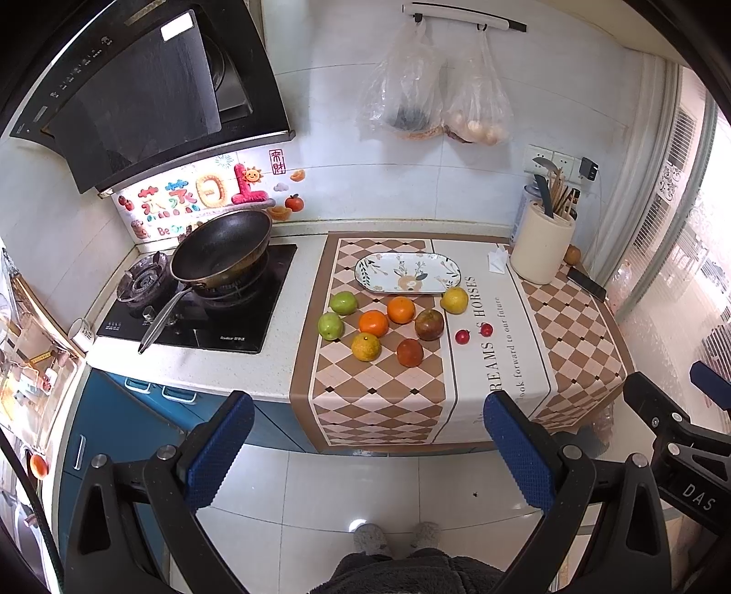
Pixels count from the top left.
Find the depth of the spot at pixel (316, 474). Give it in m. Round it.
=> 1.07
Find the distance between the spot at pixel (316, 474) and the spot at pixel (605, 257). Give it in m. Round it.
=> 1.44
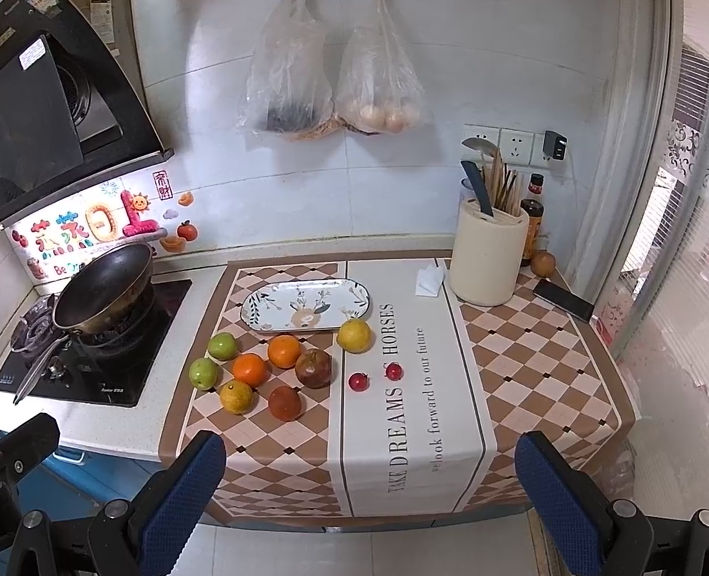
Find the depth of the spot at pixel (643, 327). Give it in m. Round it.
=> 0.62
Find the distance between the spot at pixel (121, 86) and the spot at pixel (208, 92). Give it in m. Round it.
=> 0.21
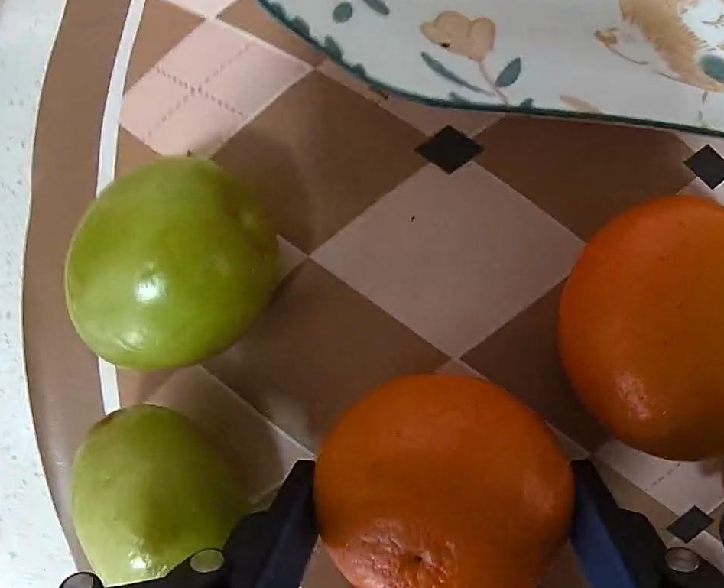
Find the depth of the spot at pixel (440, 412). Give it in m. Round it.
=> 0.10
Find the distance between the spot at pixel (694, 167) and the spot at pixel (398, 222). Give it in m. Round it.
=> 0.09
